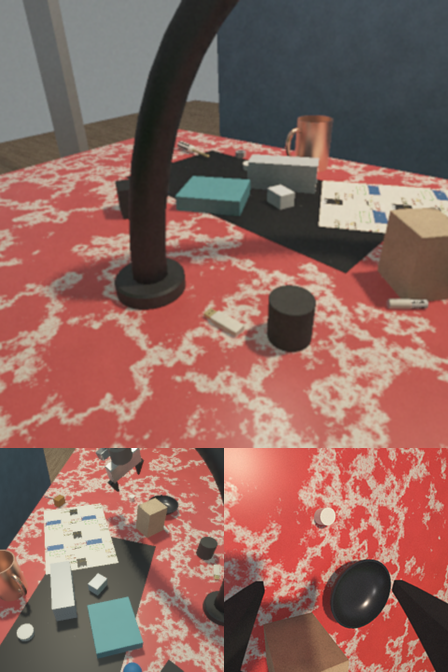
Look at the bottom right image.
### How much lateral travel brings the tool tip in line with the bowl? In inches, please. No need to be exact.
3 in right.

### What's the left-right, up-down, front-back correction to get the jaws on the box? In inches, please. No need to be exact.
1 in left, then 4 in down, then 1 in forward.

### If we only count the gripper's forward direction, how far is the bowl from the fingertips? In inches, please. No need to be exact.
5 in.

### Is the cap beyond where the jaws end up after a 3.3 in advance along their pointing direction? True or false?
True.

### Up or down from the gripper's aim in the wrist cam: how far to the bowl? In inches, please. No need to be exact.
4 in down.

